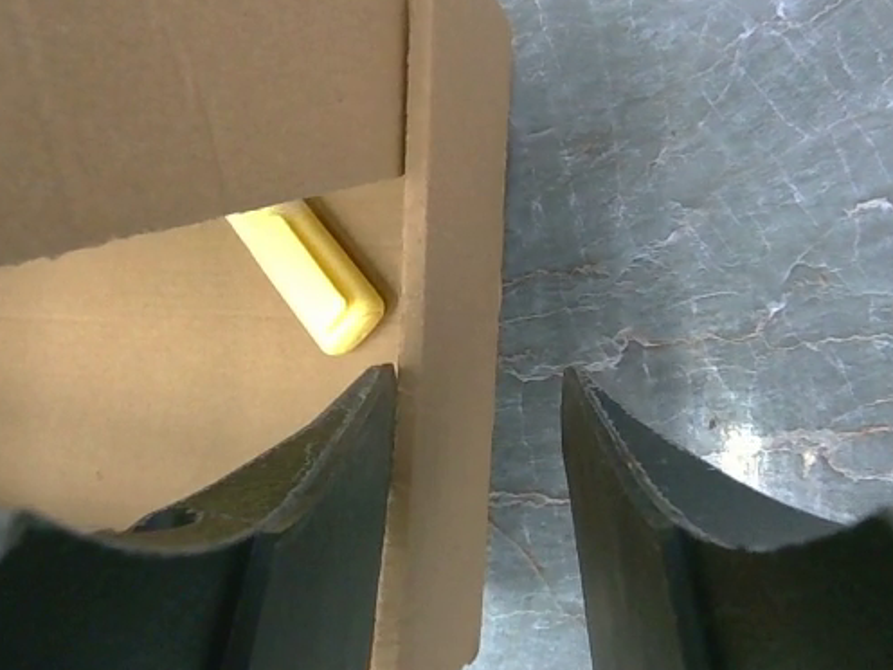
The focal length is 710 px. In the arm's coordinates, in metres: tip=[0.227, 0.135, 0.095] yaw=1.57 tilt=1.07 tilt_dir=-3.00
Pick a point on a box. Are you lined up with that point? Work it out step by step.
Box: pixel (173, 40)
Spot straight below the gripper: (544, 393)
Error right in the image ≈ -0.029 m
Error up in the image ≈ 0.047 m
Image right, in the arm's axes = (cos(yaw), sin(yaw)) = (cos(1.57), sin(1.57)) = (0.001, 1.000)
Image up, in the arm's axes = (-sin(yaw), cos(yaw)) = (-1.000, 0.001)
Move = error right · image right + error up · image up = -0.029 · (0.001, 1.000) + 0.047 · (-1.000, 0.001) = (-0.047, -0.029) m
Goal = tip + move = (0.227, 0.135) + (-0.047, -0.029) = (0.180, 0.106) m
Length of the move = √((-0.047)² + (-0.029)²) = 0.055 m
Lined up (within 0.02 m)? 0.055 ≥ 0.02, so no
